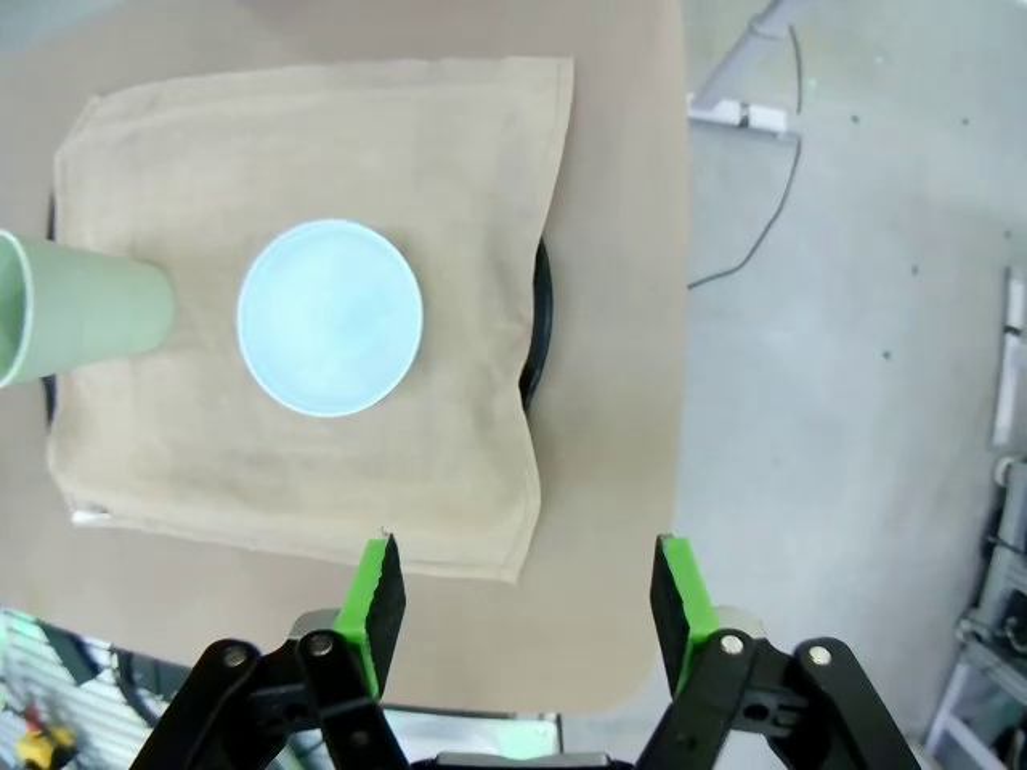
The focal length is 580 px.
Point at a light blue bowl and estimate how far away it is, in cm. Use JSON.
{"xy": [329, 320], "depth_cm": 32.2}
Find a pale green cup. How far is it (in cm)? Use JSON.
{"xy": [76, 305], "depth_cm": 26.2}
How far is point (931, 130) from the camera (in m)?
1.165
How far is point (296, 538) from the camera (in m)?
0.395
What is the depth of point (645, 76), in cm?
35.3
